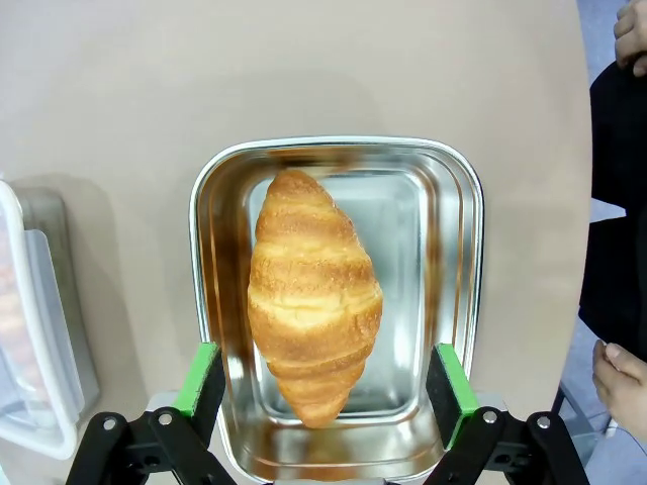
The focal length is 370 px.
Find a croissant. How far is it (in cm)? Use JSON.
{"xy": [312, 292], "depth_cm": 16.2}
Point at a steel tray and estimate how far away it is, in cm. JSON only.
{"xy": [455, 202], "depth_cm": 16.8}
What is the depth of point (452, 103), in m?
0.191
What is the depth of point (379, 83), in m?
0.190
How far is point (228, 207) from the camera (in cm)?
18.1
